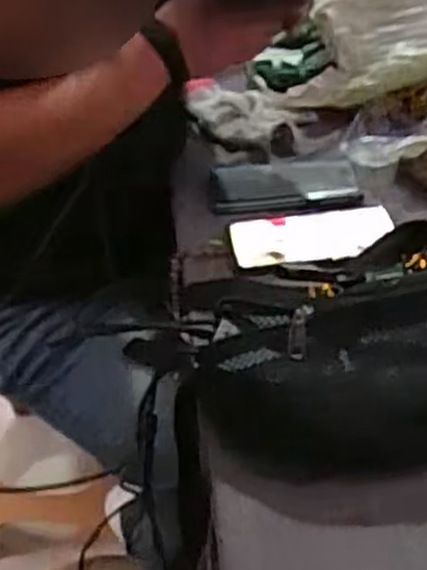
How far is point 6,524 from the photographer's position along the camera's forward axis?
1304mm

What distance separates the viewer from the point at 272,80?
1023mm

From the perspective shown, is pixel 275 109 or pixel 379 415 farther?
pixel 275 109

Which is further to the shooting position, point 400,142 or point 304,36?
point 304,36

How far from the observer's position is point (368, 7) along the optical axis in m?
0.98

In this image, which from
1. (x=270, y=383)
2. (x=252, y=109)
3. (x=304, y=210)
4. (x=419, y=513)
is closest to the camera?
(x=419, y=513)

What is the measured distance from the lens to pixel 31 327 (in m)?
0.84

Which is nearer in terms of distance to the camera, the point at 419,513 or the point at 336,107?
the point at 419,513

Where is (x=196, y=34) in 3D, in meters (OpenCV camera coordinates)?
(-0.015, -0.238, 0.750)

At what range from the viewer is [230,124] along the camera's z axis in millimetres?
945

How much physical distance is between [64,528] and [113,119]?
31.87 inches

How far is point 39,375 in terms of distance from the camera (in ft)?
2.78

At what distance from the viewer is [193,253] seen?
2.460 feet

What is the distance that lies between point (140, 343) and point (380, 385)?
30.1 cm

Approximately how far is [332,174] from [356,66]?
0.20 meters

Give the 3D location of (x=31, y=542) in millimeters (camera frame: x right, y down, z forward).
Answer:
(-287, 408, 1299)

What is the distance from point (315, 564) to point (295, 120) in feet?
1.95

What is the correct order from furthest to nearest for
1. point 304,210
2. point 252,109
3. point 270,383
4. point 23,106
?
point 252,109, point 304,210, point 23,106, point 270,383

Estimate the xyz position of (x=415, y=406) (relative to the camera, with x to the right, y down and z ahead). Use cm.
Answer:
(14.8, 8.9, 57.7)

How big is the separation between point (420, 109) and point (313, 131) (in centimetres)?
15.3

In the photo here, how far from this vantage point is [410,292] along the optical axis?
590mm

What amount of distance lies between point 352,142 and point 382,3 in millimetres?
226

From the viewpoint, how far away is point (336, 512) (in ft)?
1.75
